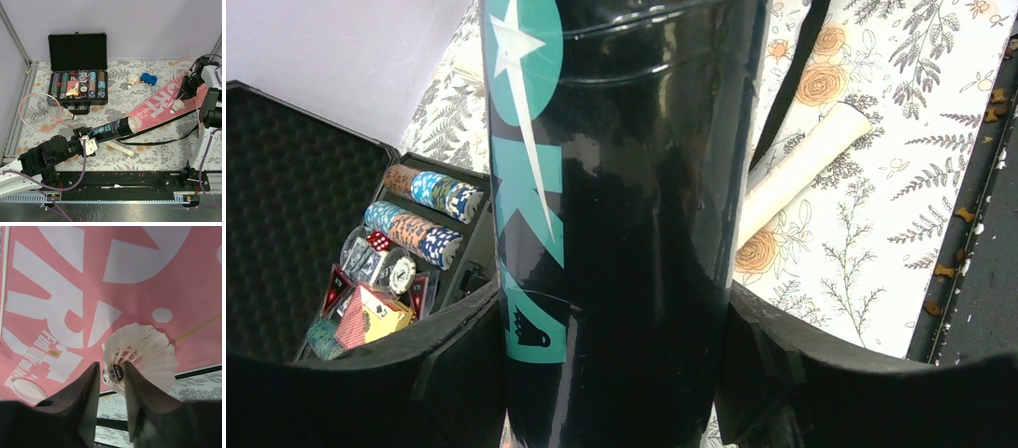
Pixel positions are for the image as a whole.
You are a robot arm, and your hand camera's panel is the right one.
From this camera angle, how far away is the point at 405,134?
2.097 feet

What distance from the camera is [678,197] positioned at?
0.257 ft

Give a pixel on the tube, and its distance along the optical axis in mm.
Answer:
(618,187), 76 mm

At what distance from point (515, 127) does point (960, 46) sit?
347mm

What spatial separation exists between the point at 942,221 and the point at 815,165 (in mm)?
85

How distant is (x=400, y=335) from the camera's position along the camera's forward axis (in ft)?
0.273

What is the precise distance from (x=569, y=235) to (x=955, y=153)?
0.981 feet

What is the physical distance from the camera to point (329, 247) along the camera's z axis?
1.669 ft

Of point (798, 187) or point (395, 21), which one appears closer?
point (798, 187)

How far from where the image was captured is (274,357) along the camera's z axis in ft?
1.614

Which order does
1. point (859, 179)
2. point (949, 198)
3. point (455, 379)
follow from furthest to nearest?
point (859, 179)
point (949, 198)
point (455, 379)

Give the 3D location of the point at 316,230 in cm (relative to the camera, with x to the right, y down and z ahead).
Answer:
(-39.0, 0.2, 50.2)

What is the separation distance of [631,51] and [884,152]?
0.286 meters

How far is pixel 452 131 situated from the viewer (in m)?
0.575

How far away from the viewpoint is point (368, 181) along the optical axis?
523 millimetres

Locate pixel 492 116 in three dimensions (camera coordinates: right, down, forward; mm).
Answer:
(-27, -23, 81)

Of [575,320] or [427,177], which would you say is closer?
[575,320]

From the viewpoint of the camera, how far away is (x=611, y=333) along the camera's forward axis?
0.279 feet
